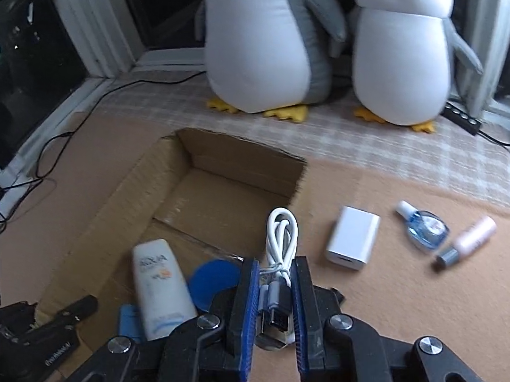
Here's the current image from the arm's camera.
The white charger @ (352,245) — real length? Use cm.
5.2 centimetres
Is the white charger @ (352,245) small enough across to fit a 8 centimetres opening? Return a boolean.
true
distance the pink bottle @ (469,243) and the small blue bottle @ (424,228)
Use cm.
4.6 centimetres
